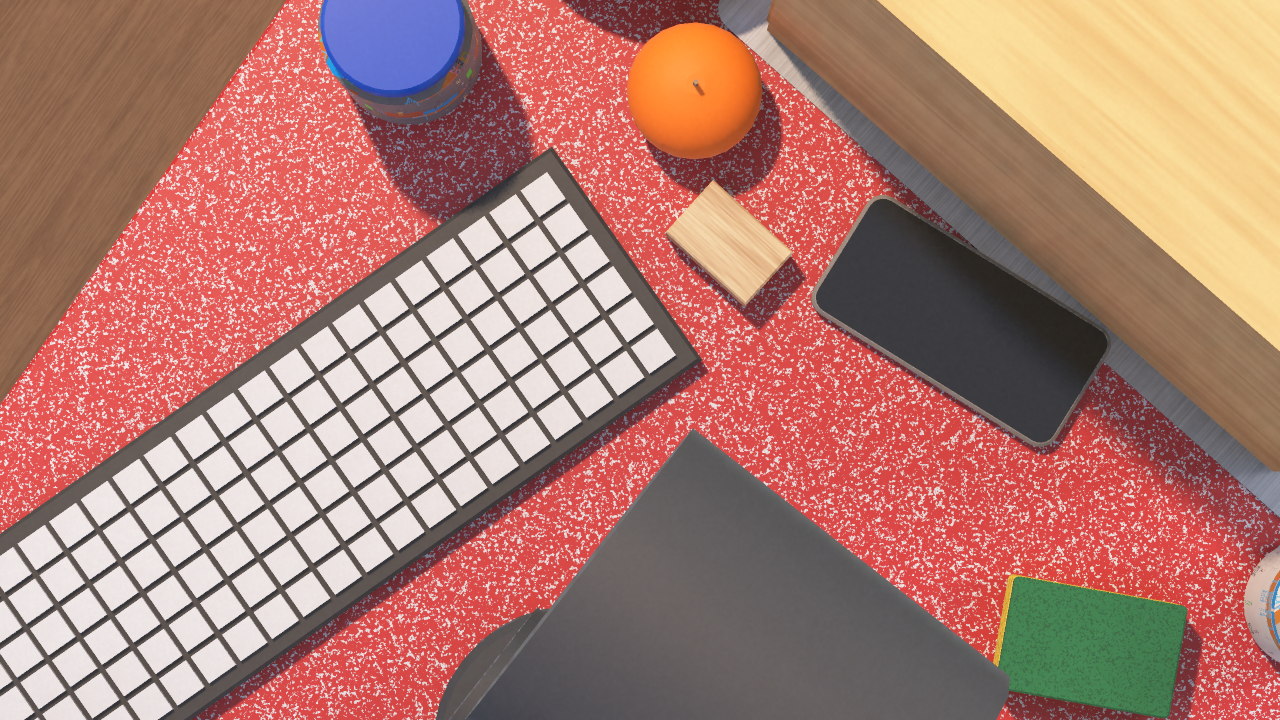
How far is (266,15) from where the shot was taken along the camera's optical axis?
234.4cm

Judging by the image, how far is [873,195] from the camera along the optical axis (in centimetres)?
162.7

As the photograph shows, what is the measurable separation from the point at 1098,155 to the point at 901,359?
32.1cm

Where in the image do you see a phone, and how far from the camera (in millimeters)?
(961, 320), 1616 millimeters

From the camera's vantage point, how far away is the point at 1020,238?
1586 millimetres

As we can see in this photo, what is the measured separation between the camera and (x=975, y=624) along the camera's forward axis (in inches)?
63.85

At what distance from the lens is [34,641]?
160.8cm

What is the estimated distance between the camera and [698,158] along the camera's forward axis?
5.249 ft

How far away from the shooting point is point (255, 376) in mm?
1611

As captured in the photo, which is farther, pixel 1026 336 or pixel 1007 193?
pixel 1026 336

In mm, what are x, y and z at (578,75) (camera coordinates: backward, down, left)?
(-1629, -143, 31)

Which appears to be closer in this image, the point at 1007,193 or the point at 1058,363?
the point at 1007,193

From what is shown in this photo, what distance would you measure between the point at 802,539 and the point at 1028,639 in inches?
29.08

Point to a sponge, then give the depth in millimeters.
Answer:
(1090, 645), 1591 millimeters

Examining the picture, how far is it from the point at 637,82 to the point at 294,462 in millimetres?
253

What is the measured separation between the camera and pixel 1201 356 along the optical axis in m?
1.475

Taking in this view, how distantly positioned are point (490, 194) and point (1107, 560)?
35.8 centimetres

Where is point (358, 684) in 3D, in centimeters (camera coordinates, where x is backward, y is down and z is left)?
(-162.1, 16.2, 14.1)
